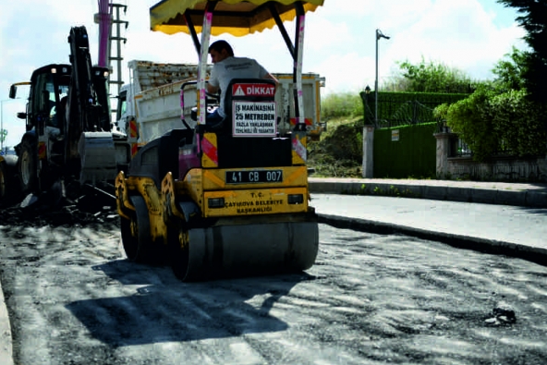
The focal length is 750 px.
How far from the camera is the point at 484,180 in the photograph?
19.6 meters

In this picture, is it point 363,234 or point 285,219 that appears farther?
point 363,234

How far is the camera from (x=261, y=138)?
688 centimetres

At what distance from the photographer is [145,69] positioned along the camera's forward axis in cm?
1962

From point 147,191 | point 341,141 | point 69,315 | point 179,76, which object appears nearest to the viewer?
point 69,315

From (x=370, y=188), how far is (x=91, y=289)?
547 inches

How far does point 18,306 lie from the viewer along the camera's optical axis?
18.8 feet

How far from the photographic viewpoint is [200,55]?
700cm

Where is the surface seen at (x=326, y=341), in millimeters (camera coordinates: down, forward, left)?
(979, 4580, -327)

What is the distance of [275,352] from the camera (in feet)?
14.3

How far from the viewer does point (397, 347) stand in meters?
4.41

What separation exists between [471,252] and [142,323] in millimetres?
4397

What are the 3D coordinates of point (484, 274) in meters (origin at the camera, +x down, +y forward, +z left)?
(0.84, 6.78, -1.93)

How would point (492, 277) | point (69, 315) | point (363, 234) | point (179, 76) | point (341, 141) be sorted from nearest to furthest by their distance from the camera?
point (69, 315) → point (492, 277) → point (363, 234) → point (179, 76) → point (341, 141)

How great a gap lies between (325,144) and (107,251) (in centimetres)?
2380

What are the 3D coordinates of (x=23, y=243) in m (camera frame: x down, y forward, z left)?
(0.80, 9.82, 3.28)

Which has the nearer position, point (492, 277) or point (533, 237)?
point (492, 277)

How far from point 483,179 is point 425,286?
14244 mm

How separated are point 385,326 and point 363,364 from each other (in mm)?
871

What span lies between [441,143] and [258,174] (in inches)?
629

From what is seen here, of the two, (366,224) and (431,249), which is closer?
(431,249)

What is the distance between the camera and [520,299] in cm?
572

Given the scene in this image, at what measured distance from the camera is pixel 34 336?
15.7ft
